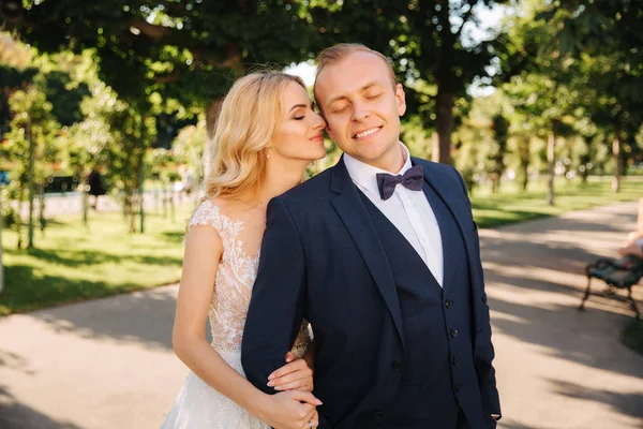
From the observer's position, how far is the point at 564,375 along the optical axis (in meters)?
5.24

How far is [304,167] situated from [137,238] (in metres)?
11.5

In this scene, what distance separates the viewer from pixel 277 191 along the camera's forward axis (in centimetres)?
242

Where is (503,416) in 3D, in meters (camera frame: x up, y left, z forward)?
(-1.51, -1.36, 4.37)

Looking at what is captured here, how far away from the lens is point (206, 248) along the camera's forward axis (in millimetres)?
2225

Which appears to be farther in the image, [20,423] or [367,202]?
[20,423]

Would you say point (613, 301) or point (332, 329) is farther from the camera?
point (613, 301)

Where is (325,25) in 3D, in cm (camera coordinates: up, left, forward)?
(276, -5, 852)

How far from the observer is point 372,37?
8656mm

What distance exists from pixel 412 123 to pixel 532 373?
864 cm

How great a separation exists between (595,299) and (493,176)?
23.4 meters

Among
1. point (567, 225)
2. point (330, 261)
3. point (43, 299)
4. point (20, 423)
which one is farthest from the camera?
point (567, 225)

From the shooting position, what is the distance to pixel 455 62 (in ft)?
34.1

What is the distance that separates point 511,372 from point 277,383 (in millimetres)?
4017

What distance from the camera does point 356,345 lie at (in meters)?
1.94

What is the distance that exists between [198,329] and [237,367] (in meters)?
0.45

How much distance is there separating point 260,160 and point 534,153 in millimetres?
32149

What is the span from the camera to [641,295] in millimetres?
8469

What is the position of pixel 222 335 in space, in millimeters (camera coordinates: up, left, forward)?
(-507, 417, 2457)

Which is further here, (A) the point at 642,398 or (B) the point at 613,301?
(B) the point at 613,301

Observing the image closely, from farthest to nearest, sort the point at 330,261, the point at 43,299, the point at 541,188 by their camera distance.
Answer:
the point at 541,188, the point at 43,299, the point at 330,261

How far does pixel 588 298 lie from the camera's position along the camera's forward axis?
8008 mm

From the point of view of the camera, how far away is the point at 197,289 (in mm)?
2123
